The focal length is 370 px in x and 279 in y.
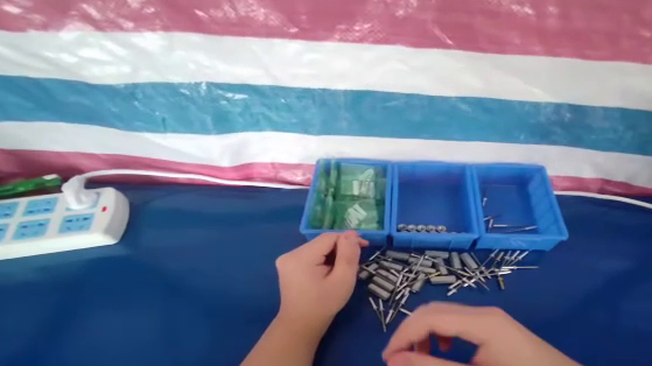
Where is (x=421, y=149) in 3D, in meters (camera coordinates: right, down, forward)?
(0.124, -0.058, 0.475)

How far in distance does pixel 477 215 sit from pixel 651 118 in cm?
23.2

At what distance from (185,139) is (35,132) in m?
0.18

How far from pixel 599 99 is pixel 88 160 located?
0.62 metres

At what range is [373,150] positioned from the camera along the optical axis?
48.2 centimetres

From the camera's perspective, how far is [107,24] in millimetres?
385

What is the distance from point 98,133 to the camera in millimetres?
511

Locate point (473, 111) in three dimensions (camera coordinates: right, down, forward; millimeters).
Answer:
(164, -105, 407)

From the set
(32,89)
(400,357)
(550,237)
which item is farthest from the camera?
(32,89)

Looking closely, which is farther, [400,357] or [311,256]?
[311,256]

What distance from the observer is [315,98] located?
0.42 m

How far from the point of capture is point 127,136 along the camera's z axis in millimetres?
499

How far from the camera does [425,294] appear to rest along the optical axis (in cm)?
36.9

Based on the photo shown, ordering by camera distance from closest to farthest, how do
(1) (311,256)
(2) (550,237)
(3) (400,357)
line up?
(3) (400,357)
(1) (311,256)
(2) (550,237)

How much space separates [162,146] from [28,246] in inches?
7.96

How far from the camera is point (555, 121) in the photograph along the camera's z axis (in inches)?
15.32

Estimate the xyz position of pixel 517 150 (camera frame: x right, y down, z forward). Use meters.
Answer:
(0.248, -0.058, 0.454)

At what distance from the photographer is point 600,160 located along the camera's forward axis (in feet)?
1.40

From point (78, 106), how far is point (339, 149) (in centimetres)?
27.4

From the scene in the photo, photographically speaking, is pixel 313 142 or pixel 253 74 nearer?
pixel 253 74

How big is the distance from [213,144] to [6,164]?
0.29 m

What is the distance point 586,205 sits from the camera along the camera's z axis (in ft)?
1.55
